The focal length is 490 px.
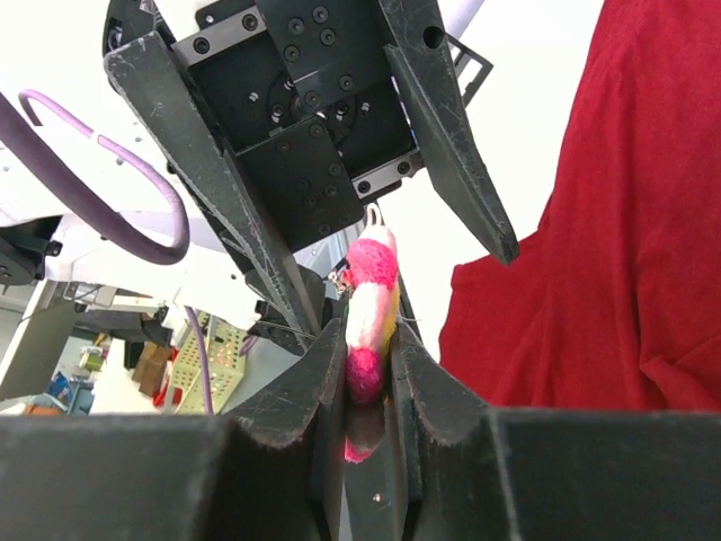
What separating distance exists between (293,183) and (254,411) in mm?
140

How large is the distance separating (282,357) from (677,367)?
64.3 centimetres

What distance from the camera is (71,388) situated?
263.1 centimetres

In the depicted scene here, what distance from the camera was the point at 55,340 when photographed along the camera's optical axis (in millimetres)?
1010

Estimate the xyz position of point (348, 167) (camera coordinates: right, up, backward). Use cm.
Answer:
(-0.5, 4.5, -21.5)

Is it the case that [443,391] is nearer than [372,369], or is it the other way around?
[443,391]

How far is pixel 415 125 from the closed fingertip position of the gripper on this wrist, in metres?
0.083

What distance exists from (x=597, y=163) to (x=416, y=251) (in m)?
0.248

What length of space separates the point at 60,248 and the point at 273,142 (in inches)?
12.84

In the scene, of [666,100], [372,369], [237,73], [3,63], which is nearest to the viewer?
[372,369]

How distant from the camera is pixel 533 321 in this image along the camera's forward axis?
1.215 feet

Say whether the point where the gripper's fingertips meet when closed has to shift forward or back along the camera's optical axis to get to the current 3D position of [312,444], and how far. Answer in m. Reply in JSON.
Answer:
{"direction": "back", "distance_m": 0.084}

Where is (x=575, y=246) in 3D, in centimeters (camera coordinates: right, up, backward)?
(16.1, 1.8, -36.0)

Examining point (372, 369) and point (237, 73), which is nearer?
point (372, 369)

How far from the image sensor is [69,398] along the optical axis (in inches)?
102.25

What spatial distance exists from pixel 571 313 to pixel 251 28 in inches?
11.05

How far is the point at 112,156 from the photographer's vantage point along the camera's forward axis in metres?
0.341

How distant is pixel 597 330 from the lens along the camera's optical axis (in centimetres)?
32.3

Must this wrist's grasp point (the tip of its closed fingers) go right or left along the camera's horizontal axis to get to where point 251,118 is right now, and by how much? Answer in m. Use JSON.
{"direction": "left", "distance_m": 0.046}

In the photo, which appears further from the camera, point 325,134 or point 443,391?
point 325,134

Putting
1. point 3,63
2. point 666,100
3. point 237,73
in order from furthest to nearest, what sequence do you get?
point 3,63 → point 666,100 → point 237,73

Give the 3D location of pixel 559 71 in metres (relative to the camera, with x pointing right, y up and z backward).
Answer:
(0.189, 0.189, -0.454)

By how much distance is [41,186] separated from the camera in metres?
0.356

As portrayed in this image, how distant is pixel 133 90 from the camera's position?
0.551ft

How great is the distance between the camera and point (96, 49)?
62.1 centimetres

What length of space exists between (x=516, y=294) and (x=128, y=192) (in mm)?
308

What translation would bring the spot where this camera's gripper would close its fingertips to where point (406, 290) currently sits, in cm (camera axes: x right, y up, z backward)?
(5.1, -0.5, -41.7)
